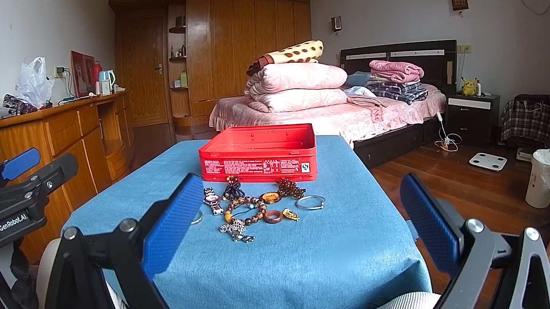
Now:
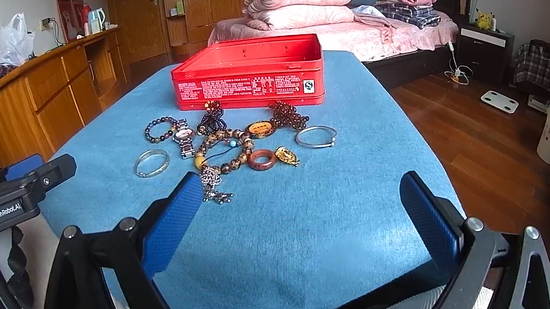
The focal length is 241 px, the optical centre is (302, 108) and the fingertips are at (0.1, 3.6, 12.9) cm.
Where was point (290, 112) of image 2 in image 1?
[292, 186]
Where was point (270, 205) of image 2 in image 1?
[280, 243]
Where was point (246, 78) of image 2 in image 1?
[259, 160]
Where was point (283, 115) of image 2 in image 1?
[287, 188]
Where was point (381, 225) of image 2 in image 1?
[353, 253]
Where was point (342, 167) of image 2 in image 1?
[328, 221]
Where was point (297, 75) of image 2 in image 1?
[296, 159]
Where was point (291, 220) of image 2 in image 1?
[294, 250]
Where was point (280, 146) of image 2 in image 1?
[285, 208]
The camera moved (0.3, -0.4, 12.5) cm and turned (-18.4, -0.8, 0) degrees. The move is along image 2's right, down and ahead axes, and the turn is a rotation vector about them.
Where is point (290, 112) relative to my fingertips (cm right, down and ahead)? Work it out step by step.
Match in image 1: (292, 186)
Lens distortion: small
Corrected for the turn = (292, 186) rotated by (18.4, 0.8, 0) degrees = (296, 106)
Parallax in x = 296 - 290 = 6 px, too small to triangulate
Estimated depth ≈ 31.5 cm
Right of the camera = (x - centre x) * depth / focal length = (290 - 302) * 31.5 / 241 = -1.6 cm
Down from the camera = (y - centre y) * depth / focal length = (112 - 108) * 31.5 / 241 = 0.5 cm
Offset = (right, down, depth) - fingertips = (-1.6, 0.5, 31.5) - (0.1, 3.6, 12.9) = (-1.7, -3.1, 18.6) cm
Between the fingers? no
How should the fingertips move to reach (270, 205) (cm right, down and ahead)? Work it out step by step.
Match in image 1: (280, 243)
Lens distortion: too large to triangulate
Estimated depth ≈ 19.2 cm
Right of the camera ≈ -2.7 cm
Down from the camera ≈ 8.3 cm
Offset = (right, down, depth) - fingertips = (-2.7, 8.3, 19.2) - (0.1, 3.6, 12.9) = (-2.8, 4.7, 6.3) cm
Between the fingers? no
